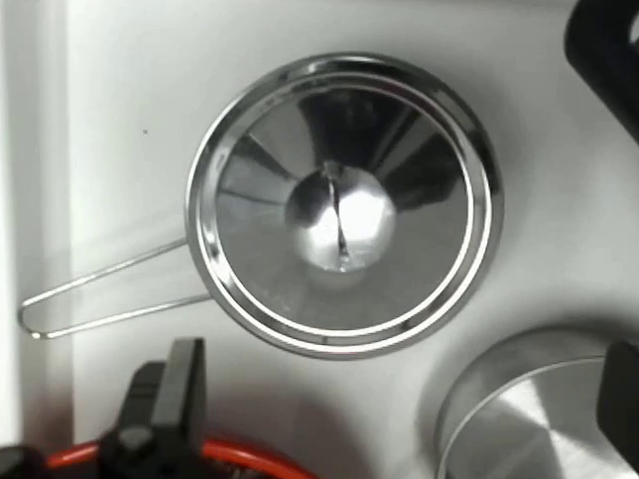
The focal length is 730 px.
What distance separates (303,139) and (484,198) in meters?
0.059

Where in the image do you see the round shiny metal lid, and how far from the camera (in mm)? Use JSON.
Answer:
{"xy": [262, 182], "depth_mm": 232}

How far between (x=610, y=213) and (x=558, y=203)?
0.018 metres

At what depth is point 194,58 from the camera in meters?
0.245

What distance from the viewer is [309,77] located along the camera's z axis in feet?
0.733

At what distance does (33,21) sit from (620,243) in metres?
0.213

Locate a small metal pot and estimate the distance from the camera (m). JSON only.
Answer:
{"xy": [541, 438], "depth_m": 0.271}

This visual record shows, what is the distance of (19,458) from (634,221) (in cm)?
22.4

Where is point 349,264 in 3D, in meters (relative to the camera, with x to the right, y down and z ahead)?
(0.010, 0.008, 0.239)

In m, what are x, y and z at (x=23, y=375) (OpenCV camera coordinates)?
(-0.108, 0.050, 0.256)

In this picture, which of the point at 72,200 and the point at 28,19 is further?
the point at 72,200

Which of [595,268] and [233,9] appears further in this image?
[595,268]

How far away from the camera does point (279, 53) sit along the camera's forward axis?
244mm

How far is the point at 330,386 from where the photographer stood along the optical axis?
0.280 metres

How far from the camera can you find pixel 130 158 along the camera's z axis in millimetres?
255

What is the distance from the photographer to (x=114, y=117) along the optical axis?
25.1 cm

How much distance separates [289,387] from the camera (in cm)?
28.0

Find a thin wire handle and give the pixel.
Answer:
(105, 319)

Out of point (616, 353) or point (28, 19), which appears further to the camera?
point (28, 19)

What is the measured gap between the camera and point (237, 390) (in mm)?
280
